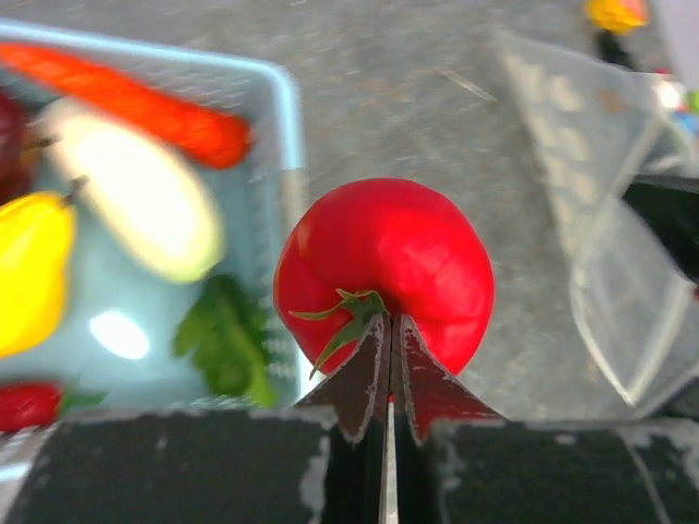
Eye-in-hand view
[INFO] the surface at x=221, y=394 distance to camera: 12.6 inches
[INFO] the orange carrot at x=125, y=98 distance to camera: 10.8 inches
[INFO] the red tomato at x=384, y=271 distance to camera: 5.6 inches
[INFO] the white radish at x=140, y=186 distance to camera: 11.1 inches
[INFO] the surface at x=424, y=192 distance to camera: 6.3 inches
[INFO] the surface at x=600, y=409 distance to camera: 18.6 inches
